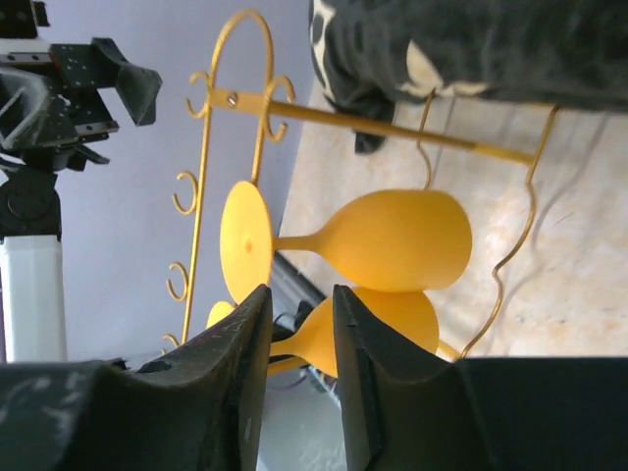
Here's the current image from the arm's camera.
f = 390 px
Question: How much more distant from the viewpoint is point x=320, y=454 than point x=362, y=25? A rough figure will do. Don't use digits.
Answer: thirty-five centimetres

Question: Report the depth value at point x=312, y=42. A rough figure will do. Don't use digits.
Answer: forty-nine centimetres

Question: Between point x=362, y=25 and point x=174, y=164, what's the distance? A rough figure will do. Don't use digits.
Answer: forty-six centimetres

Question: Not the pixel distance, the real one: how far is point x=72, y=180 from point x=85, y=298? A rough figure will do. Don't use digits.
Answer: twenty-four centimetres

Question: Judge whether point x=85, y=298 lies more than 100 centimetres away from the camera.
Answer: no

